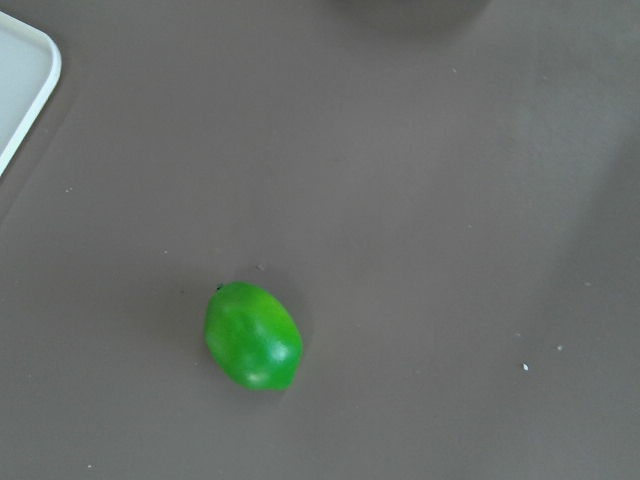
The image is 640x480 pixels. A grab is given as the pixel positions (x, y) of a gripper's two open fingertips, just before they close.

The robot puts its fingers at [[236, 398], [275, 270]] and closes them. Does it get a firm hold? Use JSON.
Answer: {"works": true}

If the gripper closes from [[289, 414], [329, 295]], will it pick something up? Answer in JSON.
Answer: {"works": false, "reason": "slips"}

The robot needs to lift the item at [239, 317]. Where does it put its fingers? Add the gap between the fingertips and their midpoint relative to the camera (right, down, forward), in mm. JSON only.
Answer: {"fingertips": [[254, 266], [264, 403]], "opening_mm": 89, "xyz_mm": [-41, 62, 305]}

